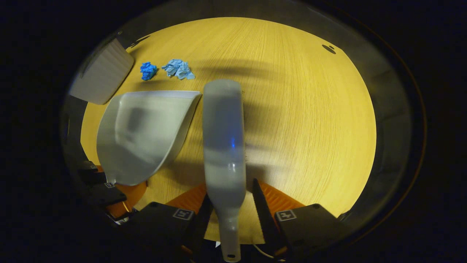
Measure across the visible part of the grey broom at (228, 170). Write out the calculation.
Actual size ≈ 3.6 cm
Edge pixels: (204, 172), (245, 170)
Size in pixels = √((245 - 204)² + (172 - 170)²) = 41 px
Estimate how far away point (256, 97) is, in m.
0.141
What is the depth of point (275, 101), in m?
0.139
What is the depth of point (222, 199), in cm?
9.4
